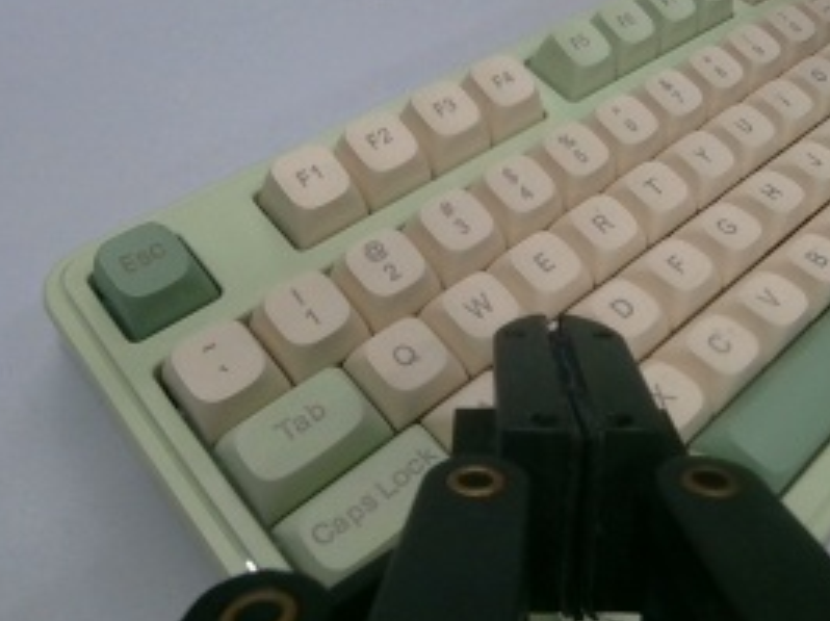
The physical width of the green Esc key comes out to 1.9 centimeters.
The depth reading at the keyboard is 16.8 centimeters.
